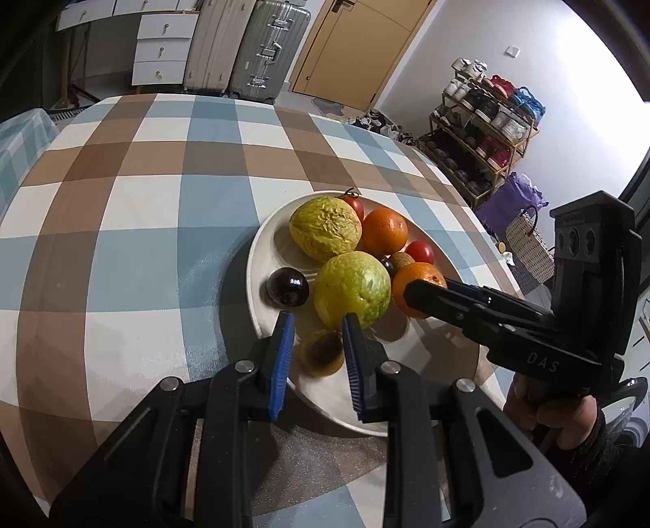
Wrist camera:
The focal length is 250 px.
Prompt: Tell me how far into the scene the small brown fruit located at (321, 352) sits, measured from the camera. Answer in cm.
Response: It's about 14.2 cm away.

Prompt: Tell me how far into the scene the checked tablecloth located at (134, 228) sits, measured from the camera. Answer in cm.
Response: It's about 16.9 cm away.

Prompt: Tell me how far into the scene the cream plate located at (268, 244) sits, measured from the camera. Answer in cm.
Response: It's about 19.1 cm away.

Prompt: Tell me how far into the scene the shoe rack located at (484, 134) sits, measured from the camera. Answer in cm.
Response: It's about 141.7 cm away.

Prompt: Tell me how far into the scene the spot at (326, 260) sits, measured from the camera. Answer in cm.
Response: It's about 19.3 cm away.

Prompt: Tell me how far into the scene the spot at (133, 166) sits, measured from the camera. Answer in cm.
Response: It's about 20.5 cm away.

